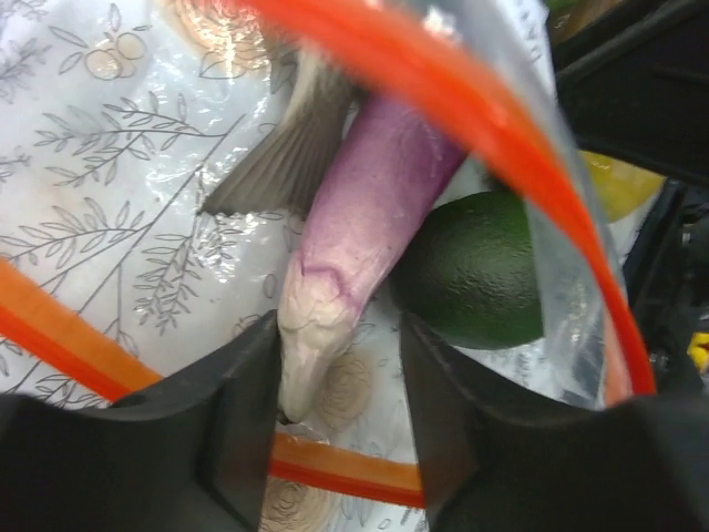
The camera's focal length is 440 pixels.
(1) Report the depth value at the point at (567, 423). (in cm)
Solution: 4.2 centimeters
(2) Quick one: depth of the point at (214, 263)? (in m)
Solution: 0.143 meters
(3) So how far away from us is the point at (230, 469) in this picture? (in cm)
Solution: 8.2 centimeters
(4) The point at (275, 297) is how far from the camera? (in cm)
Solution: 15.3 centimeters
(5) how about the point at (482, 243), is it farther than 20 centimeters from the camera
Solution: Nope
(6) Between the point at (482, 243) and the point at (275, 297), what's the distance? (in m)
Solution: 0.073 meters
